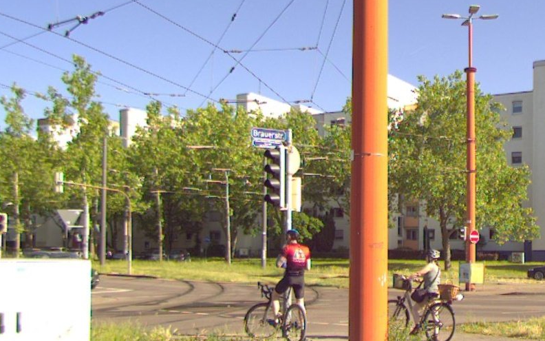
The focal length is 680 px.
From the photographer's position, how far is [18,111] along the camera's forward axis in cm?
5667

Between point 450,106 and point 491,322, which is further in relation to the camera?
point 450,106

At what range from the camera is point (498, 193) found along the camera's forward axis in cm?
5560

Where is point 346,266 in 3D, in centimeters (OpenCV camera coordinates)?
(83, 104, 756)

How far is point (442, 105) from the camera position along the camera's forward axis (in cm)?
5633

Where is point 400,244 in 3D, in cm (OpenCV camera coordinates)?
(1453, 806, 7598)

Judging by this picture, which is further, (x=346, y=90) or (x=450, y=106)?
(x=450, y=106)

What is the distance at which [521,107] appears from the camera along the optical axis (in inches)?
2889

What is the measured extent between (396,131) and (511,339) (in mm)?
46536

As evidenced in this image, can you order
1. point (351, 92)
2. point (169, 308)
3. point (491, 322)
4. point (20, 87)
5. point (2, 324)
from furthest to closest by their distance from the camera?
point (20, 87) → point (169, 308) → point (491, 322) → point (351, 92) → point (2, 324)

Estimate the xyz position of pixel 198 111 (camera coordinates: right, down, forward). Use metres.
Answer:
(-6.62, -5.26, 67.55)

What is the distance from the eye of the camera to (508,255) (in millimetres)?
63639

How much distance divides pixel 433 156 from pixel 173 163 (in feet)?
77.4

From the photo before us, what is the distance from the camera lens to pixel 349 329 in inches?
291

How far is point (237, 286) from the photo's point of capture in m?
30.6

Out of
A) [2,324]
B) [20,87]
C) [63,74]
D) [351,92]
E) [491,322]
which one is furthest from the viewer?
[20,87]

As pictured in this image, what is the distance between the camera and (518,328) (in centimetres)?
1225

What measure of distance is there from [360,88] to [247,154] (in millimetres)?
55377

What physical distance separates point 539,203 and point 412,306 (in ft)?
199

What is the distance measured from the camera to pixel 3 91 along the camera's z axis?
56165 mm

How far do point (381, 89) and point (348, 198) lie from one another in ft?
4.05

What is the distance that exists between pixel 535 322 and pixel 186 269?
3383 cm

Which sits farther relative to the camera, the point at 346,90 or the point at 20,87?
the point at 20,87
